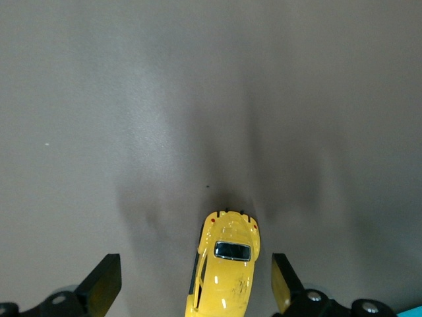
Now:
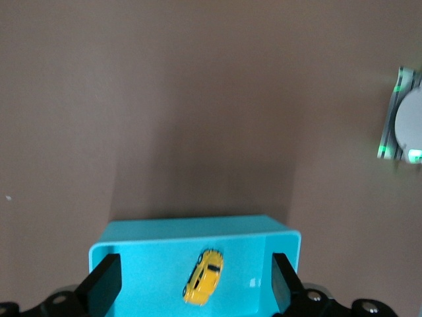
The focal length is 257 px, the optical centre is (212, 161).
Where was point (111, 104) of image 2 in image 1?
[69, 188]
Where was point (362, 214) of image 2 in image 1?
out of view
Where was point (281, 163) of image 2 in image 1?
out of view
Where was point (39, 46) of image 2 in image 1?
out of view
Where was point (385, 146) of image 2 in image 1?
out of view
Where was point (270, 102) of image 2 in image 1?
[404, 47]
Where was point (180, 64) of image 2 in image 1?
[173, 50]
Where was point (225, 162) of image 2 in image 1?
[342, 218]
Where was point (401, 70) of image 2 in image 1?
out of view
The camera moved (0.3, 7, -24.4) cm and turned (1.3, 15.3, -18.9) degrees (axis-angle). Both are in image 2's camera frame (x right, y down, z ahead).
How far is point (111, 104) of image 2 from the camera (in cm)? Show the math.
Same point in image 1: (69, 188)
Lens distortion: small
Without the rotation = (69, 188) rotated by (-1.3, -15.3, 18.9) degrees = (-41, 129)
Parallax in x = -41 - 111 = -152 px
Pixels from centre = -41 - 212 = -253 px
Depth = (focal length × move right - pixels from centre × move ahead) / parallax = (257 × 0.3 - (-253) × (-24.4)) / (-152) = (77.1 - 6173.2) / (-152) = -6096.1 / (-152) = 40.1 cm
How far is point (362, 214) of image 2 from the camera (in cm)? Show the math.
Same point in image 1: out of view, so can't triangulate
Depth ≈ 57.5 cm
